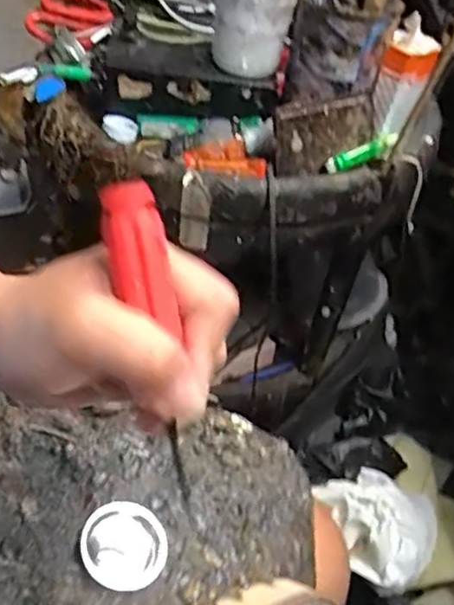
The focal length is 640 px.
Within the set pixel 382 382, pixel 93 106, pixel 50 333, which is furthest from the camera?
pixel 382 382

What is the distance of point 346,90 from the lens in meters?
0.566

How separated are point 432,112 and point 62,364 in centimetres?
52.2

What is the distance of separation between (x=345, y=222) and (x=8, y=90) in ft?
1.092

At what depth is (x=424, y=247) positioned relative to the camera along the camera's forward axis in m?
0.977

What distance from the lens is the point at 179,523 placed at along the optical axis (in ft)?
1.218

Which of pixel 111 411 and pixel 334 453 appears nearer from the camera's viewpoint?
pixel 111 411

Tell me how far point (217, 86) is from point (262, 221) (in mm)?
146

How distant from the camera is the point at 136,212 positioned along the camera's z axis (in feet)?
0.804

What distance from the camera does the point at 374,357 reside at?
873 mm

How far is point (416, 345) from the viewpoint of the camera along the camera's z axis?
94.4 cm

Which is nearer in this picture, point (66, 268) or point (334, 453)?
point (66, 268)

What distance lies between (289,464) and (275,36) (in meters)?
0.361

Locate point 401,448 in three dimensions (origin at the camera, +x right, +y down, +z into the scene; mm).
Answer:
(216, 182, 798)

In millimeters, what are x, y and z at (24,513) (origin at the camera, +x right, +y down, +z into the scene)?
(-112, 117, 344)

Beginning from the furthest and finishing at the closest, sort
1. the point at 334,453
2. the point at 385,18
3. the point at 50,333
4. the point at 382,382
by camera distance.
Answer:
the point at 382,382, the point at 334,453, the point at 385,18, the point at 50,333

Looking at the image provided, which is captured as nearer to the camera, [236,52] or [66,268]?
[66,268]

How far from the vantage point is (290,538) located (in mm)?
395

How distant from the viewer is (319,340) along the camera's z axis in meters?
0.724

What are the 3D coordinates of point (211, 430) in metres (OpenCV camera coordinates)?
(-0.010, 0.084, 0.413)

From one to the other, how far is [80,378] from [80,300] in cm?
3.3

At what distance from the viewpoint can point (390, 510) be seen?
69.8cm

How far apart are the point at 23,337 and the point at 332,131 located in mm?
389
